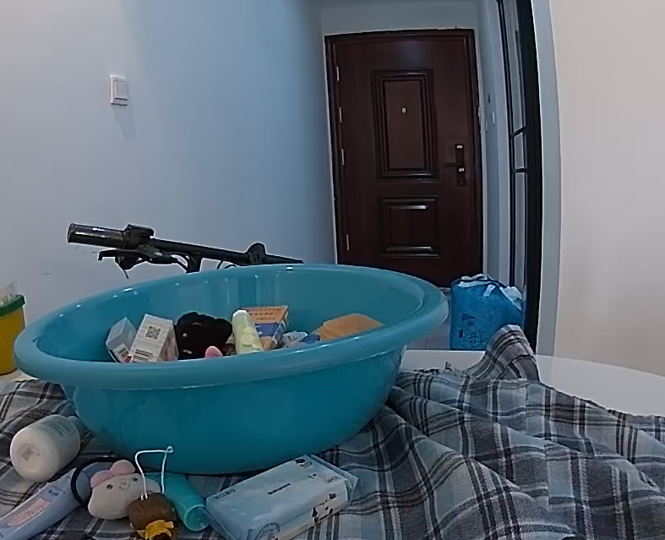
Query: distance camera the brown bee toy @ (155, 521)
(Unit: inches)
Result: roughly 9.8 in
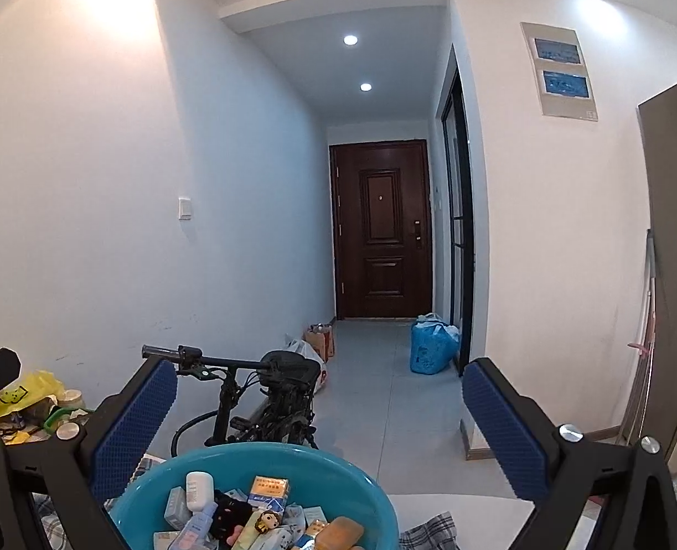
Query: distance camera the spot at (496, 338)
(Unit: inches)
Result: roughly 54.3 in
